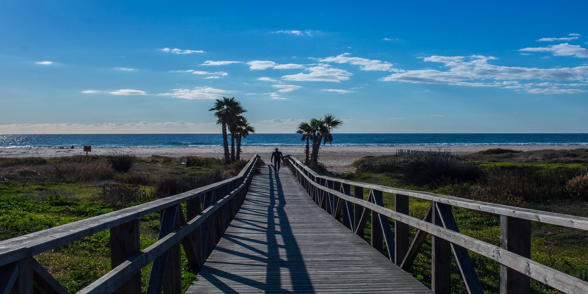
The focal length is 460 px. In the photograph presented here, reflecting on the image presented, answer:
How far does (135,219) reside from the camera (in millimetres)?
3316

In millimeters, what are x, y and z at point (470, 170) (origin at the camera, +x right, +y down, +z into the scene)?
(7638, 1032, 19527)

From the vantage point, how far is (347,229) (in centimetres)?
919

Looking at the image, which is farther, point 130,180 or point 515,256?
point 130,180

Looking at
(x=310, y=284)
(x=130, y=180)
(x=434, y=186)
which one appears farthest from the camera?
(x=130, y=180)

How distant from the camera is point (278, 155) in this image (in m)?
32.5

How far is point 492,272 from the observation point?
22.9 ft

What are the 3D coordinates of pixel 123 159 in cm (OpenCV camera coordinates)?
(-1046, 75, 2923)

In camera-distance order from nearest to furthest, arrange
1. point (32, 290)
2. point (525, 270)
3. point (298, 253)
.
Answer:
point (32, 290), point (525, 270), point (298, 253)

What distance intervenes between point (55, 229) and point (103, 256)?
20.1 feet

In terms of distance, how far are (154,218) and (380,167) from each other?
1981 centimetres

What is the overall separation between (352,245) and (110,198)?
990 cm

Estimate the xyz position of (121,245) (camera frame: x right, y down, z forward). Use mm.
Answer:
(-1180, 674, 3262)

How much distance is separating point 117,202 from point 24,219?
12.1 feet

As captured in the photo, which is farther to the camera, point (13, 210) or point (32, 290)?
point (13, 210)

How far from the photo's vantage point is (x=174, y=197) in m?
4.76

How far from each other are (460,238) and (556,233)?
735cm

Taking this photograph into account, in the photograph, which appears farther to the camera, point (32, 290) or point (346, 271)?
point (346, 271)

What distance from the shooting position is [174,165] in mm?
37290

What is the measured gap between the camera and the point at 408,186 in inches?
785

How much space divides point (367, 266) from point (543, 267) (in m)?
3.42

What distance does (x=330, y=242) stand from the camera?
782 centimetres

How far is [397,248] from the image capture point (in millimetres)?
6022
